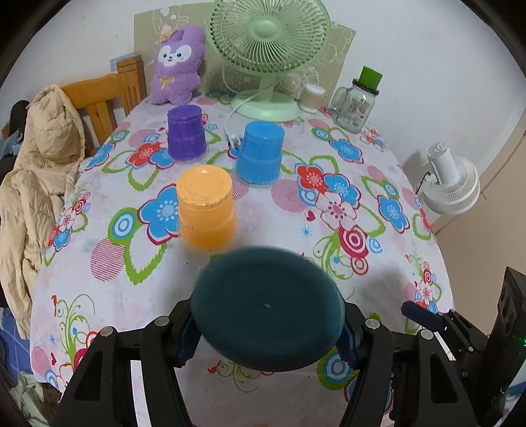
Operator: If the camera focused exactly on the dark teal cup at pixel (268, 310), would the purple plush toy be blurred because it lies behind the focus or in front of the focus?
Robot: behind the focus
Operator: If you crop this photo a little at a time from the bottom edge, which of the green desk fan or the orange cup at pixel (205, 207) gets cut off first?
Robot: the orange cup
Operator: Between the purple plush toy and the dark teal cup at pixel (268, 310), which has the smaller pixel column number, counting from the image's left edge: the dark teal cup at pixel (268, 310) or the purple plush toy?
Robot: the purple plush toy
Operator: If the orange cup at pixel (205, 207) and the green desk fan were towed in a line straight toward the camera, would the orange cup at pixel (205, 207) be in front?
Robot: yes
Operator: Swinging the camera right or left would put the purple plush toy closer to the centre of view. Which is it?
Robot: left
Operator: If the purple plush toy and the dark teal cup at pixel (268, 310) were slid sideways until both sat on one line of sight from the camera, which would be hidden behind the other, the purple plush toy or the dark teal cup at pixel (268, 310)?
Robot: the purple plush toy
